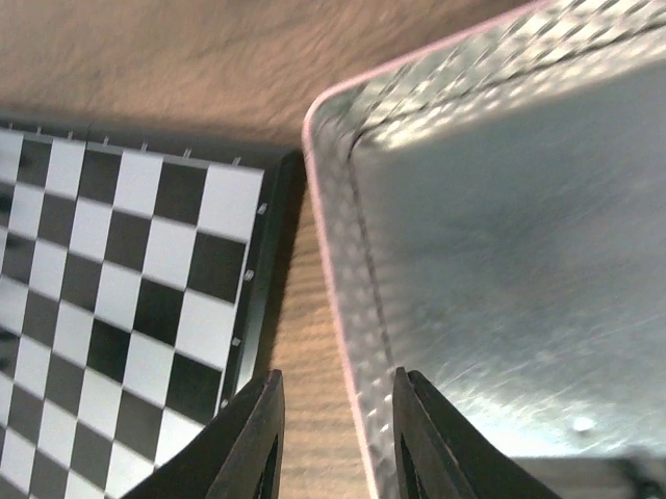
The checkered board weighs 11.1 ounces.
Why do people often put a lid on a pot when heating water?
A lid keeps heat and steam in, so the water boils sooner.
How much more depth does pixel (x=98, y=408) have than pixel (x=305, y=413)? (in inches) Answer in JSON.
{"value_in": 1.3}
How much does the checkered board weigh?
11.1 ounces
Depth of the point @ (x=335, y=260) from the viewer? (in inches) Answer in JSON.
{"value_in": 5.6}
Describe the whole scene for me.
The camera looks down at a brown wood-look surface from just behind a pair of dark gripper fingers. A black and white checkered board in a dark frame lies on the left, and a shiny grey tray-like object with a pinkish rim fills much of the right. Parts of the picture are blurry.
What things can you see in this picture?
A black and white checkered board, a metallic tray-like object with a pinkish rim, a brown wood-look surface and two dark gripper fingers.
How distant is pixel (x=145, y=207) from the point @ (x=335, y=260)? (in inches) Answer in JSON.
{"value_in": 5.1}
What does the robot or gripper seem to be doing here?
The open gripper seems to be hovering over the edge of the metallic object, perhaps about to take hold of it, but the exact task isn't clear.
